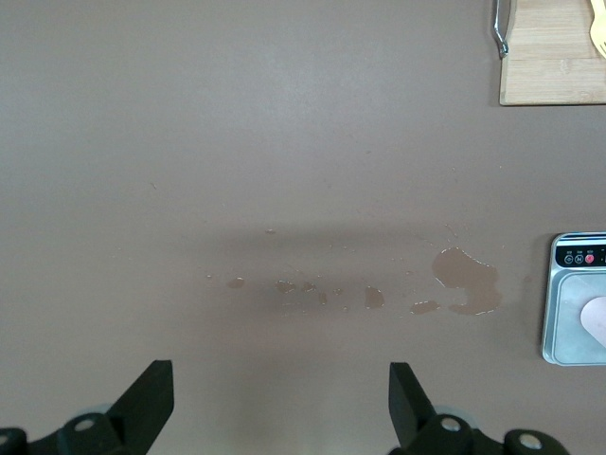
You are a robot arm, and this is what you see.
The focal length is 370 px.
[INFO] point (414, 280) depth value (cm): 54.8
[INFO] point (416, 120) z-depth (cm): 50.1
[INFO] spatial distance point (372, 389) to point (176, 391) (cm): 31.9
[INFO] depth reading for point (176, 391) (cm): 59.5
[INFO] point (414, 280) to point (53, 385) straight line (cm): 60.5
[INFO] lens-to-point (167, 199) distance (cm): 52.9
